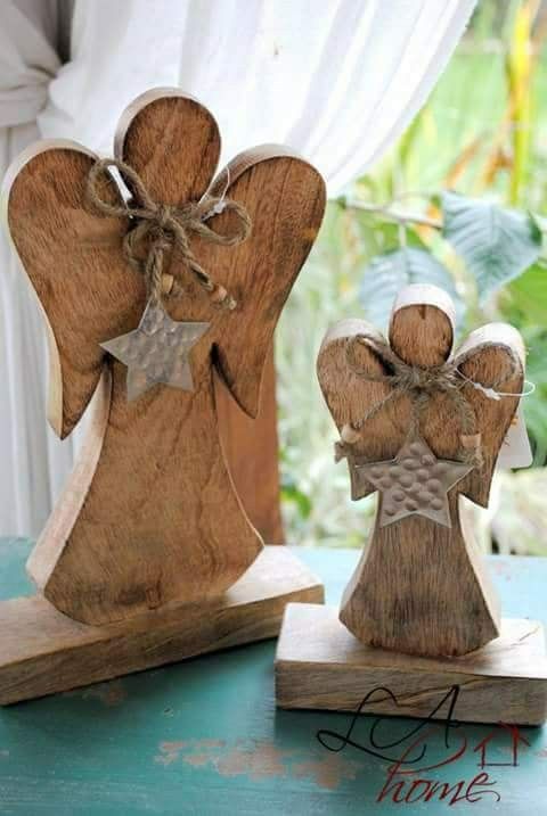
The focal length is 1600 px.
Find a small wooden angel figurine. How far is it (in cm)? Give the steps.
Pixel: (421, 467)
Endpoints: (421, 286), (424, 654)
Size in pixels = √((424 - 421)² + (654 - 286)²) = 368 px
True size ≈ 19.3 cm
Depth = focal length × true size / size in pixels = 1600 × 19.3 / 368 = 83.9 cm
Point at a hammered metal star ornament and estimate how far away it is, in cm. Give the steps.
Pixel: (413, 483)
Endpoints: (356, 483), (472, 469)
Size in pixels = √((472 - 356)² + (483 - 469)²) = 117 px
True size ≈ 6.1 cm
Depth = focal length × true size / size in pixels = 1600 × 6.1 / 117 = 83.4 cm
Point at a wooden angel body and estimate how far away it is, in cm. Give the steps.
Pixel: (98, 298)
Endpoints: (125, 617), (176, 93)
Size in pixels = √((176 - 125)² + (617 - 93)²) = 526 px
True size ≈ 28.4 cm
Depth = focal length × true size / size in pixels = 1600 × 28.4 / 526 = 86.4 cm
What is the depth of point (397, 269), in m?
1.08
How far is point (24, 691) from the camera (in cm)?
87.8
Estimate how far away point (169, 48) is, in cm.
94.4
